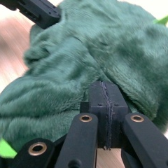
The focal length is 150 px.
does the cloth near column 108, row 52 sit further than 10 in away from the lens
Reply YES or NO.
NO
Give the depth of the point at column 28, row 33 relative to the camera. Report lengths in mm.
251 mm
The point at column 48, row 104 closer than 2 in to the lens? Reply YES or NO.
NO
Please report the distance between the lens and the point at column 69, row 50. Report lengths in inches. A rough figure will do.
5 in
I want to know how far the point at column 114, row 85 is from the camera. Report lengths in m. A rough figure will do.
0.10 m
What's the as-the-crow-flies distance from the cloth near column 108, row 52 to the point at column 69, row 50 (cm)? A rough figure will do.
3 cm
